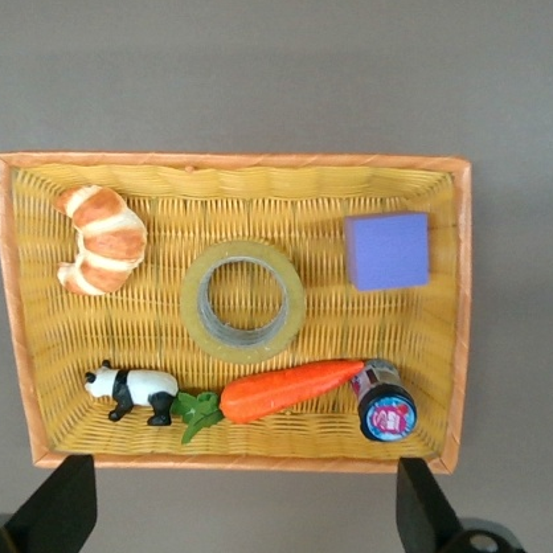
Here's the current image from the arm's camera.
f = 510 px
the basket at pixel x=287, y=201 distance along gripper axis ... 33 cm.
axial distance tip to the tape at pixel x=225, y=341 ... 30 cm.
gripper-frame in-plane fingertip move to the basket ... Right: 2 cm, up: 12 cm.
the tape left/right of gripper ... Left.
